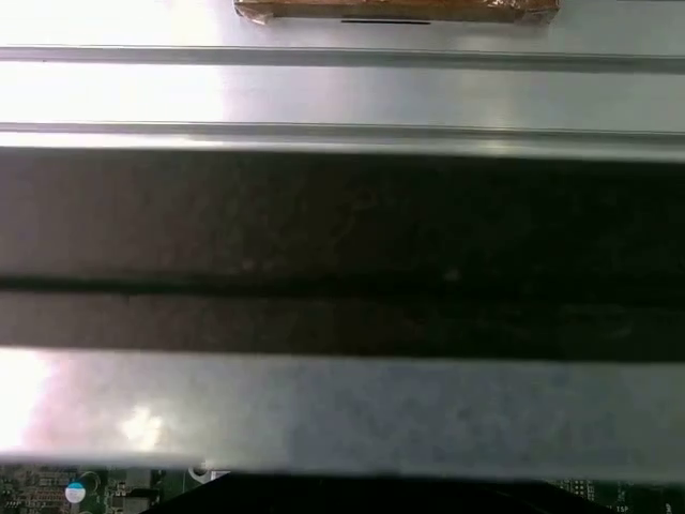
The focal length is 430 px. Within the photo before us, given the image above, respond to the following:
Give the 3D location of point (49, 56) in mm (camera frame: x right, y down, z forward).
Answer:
(-146, -103, 211)

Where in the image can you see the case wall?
(343,237)

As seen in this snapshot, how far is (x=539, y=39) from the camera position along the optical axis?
21.0cm

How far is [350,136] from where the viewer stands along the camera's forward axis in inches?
8.18

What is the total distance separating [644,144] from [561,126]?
0.139 feet

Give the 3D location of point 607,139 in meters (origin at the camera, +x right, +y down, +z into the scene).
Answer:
(0.132, -0.060, 0.208)

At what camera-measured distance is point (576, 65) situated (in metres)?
0.21

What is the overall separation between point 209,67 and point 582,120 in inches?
7.36

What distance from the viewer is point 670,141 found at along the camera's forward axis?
0.681 feet

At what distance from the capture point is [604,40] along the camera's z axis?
21.0 cm

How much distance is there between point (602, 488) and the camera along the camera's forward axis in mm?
165

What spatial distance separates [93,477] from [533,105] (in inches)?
10.05

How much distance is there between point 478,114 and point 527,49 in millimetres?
41

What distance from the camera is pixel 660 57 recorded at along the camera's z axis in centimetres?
20.9

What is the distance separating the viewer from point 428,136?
0.21m
